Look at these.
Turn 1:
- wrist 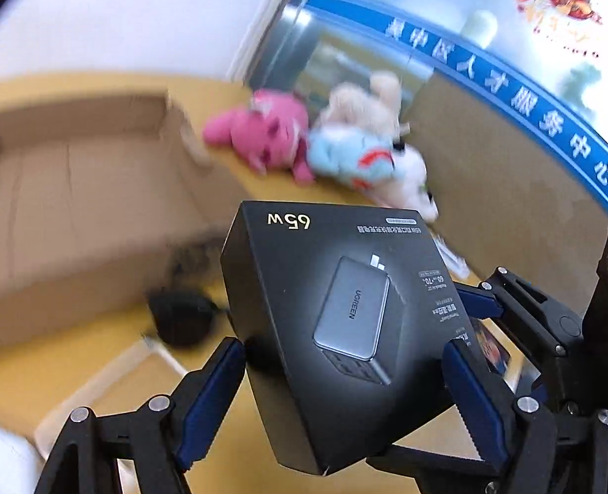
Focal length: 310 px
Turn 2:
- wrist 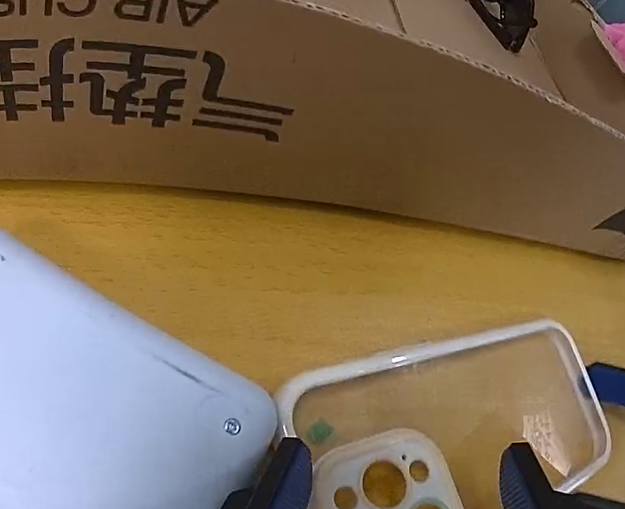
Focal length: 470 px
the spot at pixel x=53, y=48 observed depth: 10 cm.
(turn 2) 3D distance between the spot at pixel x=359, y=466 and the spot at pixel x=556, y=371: 12 cm.
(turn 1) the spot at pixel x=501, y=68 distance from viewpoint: 48 cm.
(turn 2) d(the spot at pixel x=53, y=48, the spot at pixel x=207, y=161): 7 cm.
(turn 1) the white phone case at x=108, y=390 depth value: 19 cm.
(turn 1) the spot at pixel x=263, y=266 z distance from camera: 10 cm.
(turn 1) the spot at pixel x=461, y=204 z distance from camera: 63 cm.
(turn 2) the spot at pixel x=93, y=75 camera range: 11 cm.
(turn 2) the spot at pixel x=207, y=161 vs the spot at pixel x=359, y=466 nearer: The spot at pixel x=359, y=466.
